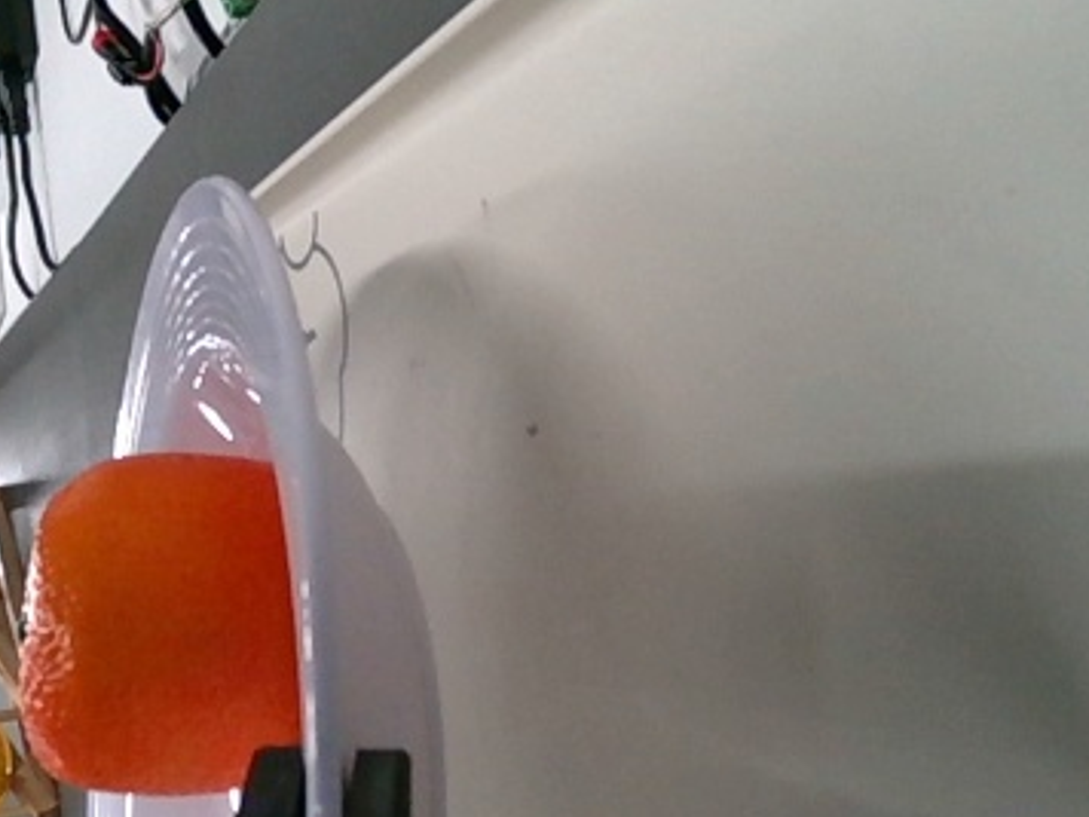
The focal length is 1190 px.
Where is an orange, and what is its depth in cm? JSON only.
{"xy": [163, 674], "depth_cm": 20.8}
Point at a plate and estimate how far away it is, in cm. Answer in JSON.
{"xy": [215, 380], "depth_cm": 25.3}
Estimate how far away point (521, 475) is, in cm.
24.0
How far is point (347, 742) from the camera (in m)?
0.160
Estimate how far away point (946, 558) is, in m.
0.151
